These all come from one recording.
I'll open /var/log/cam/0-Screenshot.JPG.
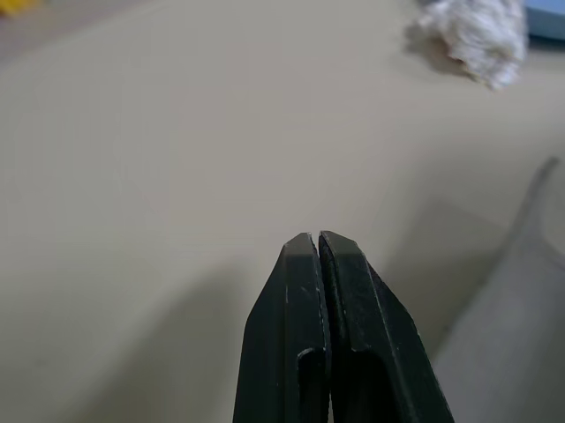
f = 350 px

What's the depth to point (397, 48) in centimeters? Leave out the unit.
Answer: 25.0
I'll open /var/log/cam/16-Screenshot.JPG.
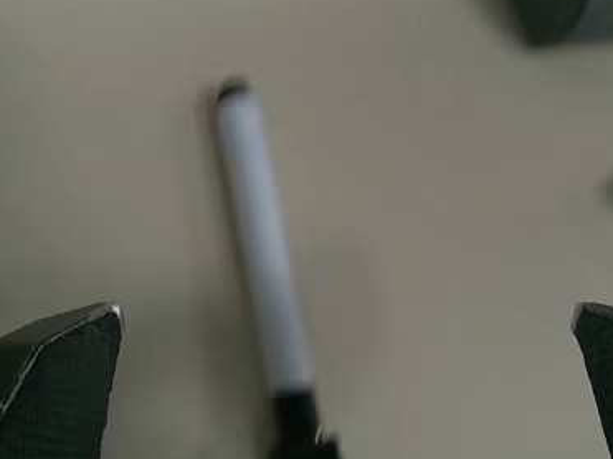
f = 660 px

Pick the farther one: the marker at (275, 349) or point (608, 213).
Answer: point (608, 213)
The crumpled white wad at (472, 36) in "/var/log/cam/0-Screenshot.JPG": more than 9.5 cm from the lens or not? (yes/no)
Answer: yes
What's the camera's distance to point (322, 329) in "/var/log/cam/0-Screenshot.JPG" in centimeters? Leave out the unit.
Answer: 6.2
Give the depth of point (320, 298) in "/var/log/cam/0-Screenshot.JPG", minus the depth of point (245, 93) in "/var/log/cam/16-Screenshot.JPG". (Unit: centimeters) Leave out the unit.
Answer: -8.5
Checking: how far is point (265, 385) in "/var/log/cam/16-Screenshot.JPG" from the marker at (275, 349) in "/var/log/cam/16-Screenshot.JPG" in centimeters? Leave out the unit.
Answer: 0.8
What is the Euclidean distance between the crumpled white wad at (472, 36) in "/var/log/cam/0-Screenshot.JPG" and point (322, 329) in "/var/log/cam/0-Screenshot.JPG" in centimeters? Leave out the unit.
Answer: 23.6
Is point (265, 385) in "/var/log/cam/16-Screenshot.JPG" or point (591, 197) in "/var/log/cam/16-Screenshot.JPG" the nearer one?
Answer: point (265, 385) in "/var/log/cam/16-Screenshot.JPG"
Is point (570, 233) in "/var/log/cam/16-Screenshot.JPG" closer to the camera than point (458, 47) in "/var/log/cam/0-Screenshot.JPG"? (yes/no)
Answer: yes
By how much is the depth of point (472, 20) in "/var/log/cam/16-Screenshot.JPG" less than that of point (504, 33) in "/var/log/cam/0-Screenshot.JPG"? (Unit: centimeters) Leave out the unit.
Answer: 3.2
